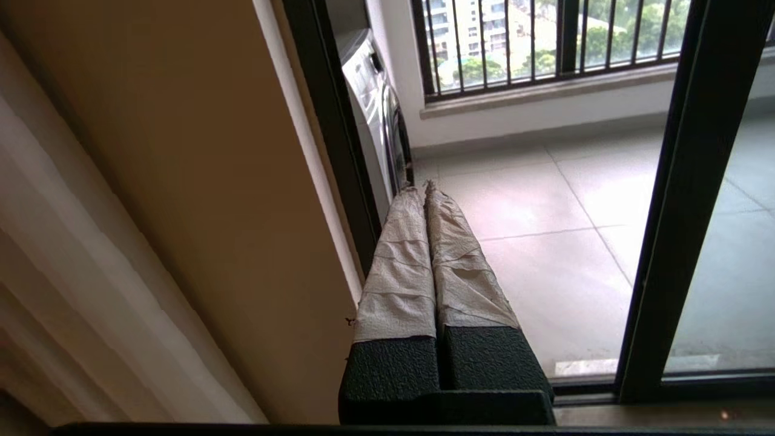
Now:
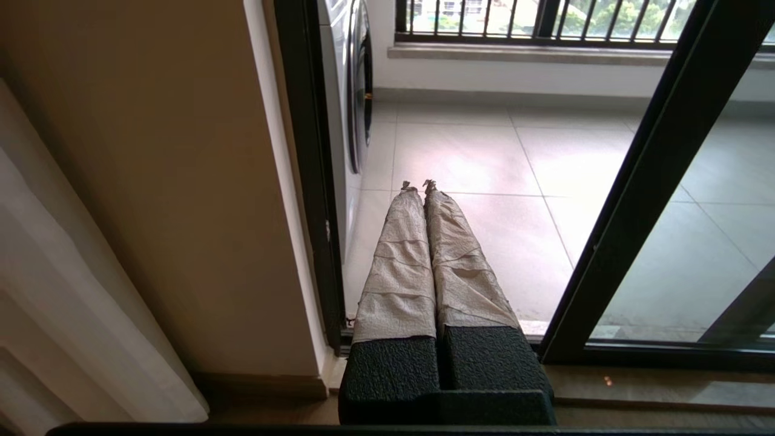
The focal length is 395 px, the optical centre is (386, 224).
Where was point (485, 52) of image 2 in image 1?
[512, 98]
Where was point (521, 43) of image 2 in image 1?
[546, 82]
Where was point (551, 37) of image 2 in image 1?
[575, 71]
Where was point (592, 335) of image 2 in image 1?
[668, 368]
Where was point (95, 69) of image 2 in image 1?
[203, 217]
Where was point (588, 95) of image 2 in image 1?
[624, 117]
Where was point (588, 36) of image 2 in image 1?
[613, 62]
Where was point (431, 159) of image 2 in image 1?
[477, 208]
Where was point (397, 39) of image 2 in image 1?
[427, 101]
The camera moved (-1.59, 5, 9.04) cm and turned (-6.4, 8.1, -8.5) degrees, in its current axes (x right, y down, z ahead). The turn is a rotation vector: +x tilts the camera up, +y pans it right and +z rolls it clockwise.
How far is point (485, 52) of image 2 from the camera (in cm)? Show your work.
Match in image 1: (512, 98)
Lens distortion: small
Corrected for the turn = (512, 98) rotated by (6.4, -8.1, 8.5) degrees = (477, 70)
Shift in y = 70 - 52 = 18 px
Pixels from centre = 70 - 224 = -154 px
Depth = (focal length * move down - pixels from centre * move ahead) / shift = (395 * 5 - (-154) * 9.04) / 18 = (1975 - (-1392.16)) / 18 = 3367.16 / 18 = 187.1 cm
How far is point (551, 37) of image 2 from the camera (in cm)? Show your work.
Match in image 1: (575, 71)
Lens distortion: small
Corrected for the turn = (575, 71) rotated by (6.4, -8.1, 8.5) degrees = (540, 55)
Shift in y = 55 - 37 = 18 px
Pixels from centre = 55 - 224 = -169 px
Depth = (focal length * move down - pixels from centre * move ahead) / shift = (395 * 5 - (-169) * 9.04) / 18 = (1975 - (-1527.76)) / 18 = 3502.76 / 18 = 194.6 cm
